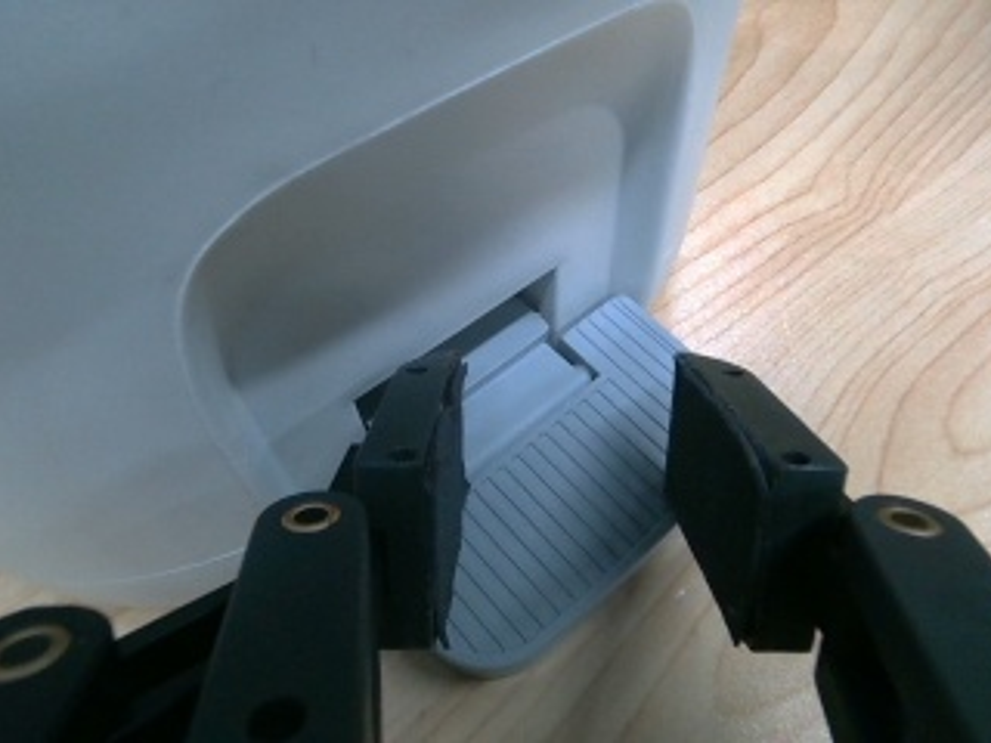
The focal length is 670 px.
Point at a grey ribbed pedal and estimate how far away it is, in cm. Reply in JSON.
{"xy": [568, 515], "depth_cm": 9.6}
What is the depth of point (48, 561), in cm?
7.6
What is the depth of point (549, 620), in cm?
9.3
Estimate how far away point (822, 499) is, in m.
0.068
